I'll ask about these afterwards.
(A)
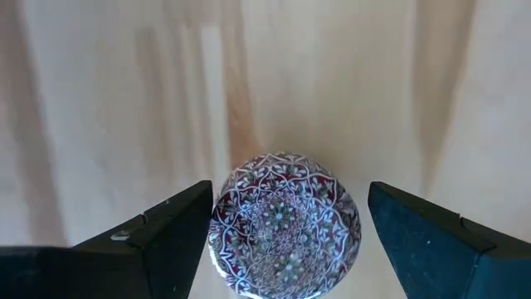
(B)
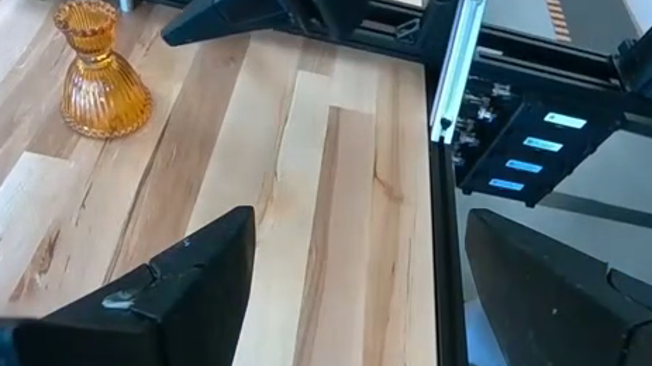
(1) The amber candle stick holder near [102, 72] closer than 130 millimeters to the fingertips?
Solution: no
